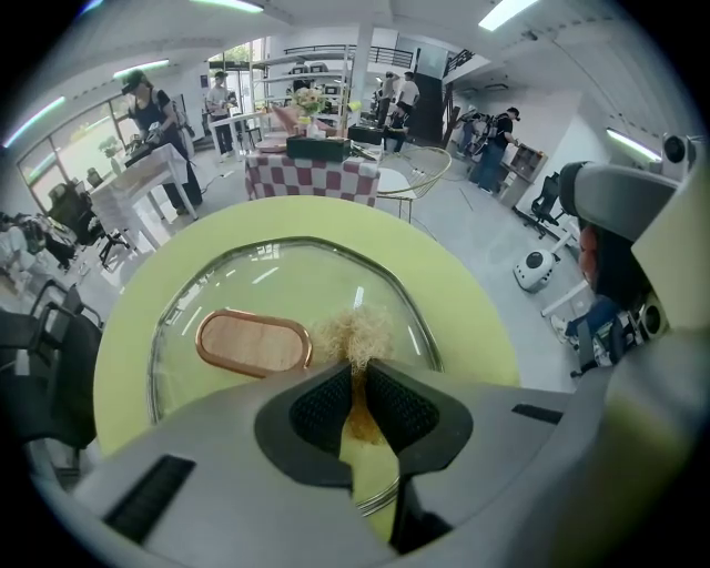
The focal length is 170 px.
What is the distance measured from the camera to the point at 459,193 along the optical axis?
244.8cm

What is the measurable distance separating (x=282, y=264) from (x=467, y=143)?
5.993 metres

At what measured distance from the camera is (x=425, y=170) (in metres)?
2.813

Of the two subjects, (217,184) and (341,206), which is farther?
(217,184)

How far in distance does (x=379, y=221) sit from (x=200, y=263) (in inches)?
11.39

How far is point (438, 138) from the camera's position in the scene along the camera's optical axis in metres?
3.584

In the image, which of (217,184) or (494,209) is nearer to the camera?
(217,184)

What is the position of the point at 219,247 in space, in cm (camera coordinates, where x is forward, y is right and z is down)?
(20.2, -19.9, -4.6)

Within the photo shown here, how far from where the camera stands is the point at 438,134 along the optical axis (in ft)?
11.568

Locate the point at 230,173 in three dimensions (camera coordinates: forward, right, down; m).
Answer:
(1.911, -1.884, -1.590)

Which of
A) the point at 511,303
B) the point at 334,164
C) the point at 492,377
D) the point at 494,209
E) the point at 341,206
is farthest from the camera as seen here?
the point at 494,209

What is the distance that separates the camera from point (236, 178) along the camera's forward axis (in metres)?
1.827

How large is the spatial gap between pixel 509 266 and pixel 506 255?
197mm

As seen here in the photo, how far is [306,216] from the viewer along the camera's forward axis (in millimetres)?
266

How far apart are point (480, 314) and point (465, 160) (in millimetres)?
5707

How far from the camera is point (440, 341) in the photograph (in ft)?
0.565

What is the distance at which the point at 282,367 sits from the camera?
7.9 centimetres

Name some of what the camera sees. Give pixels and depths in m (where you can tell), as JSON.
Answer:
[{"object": "round yellow-green table", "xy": [470, 298], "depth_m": 0.215}, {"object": "scrubber", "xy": [352, 330], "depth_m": 0.111}, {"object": "copper-coloured handle", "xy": [253, 342], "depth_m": 0.083}, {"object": "glass pot lid", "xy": [276, 277]}]
